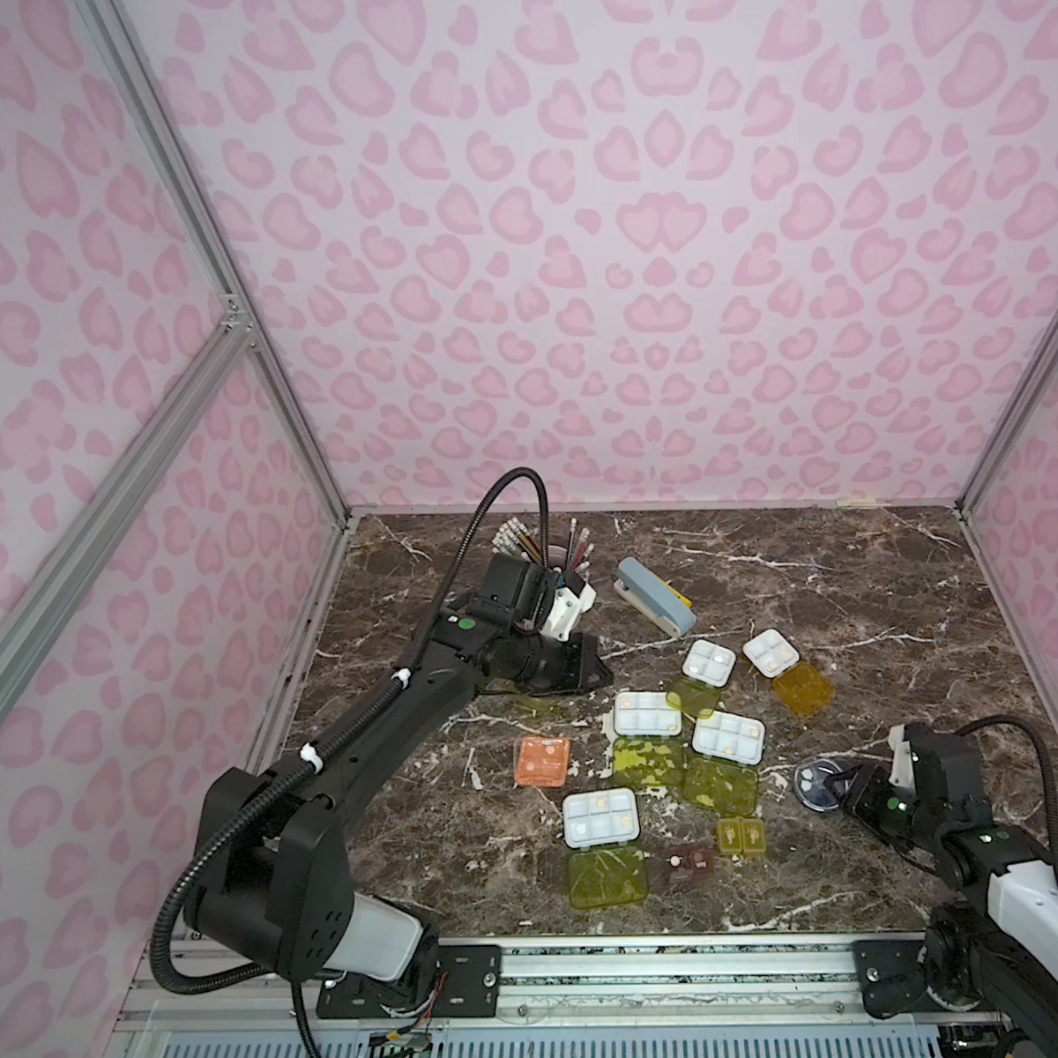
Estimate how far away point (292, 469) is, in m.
1.127
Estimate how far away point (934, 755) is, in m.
0.691
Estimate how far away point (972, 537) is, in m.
1.246
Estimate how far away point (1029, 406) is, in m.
1.068
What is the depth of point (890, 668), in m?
1.018
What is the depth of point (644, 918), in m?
0.798
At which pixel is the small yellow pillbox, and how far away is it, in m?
(735, 834), 0.839 m
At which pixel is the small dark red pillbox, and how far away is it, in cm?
(689, 859), 84.1 cm
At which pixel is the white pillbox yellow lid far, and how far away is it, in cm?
(806, 690), 99.2 cm
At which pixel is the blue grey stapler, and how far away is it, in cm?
(642, 587), 105.2 cm
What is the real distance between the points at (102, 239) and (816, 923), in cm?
113.2
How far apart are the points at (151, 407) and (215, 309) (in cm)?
20.2
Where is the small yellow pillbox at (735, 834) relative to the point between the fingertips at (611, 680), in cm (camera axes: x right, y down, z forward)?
15.8, 19.9, 1.6
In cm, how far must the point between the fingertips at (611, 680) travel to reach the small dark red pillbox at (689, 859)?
25.2
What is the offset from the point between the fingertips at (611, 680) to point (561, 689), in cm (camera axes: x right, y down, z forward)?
-5.5, -0.5, -9.0
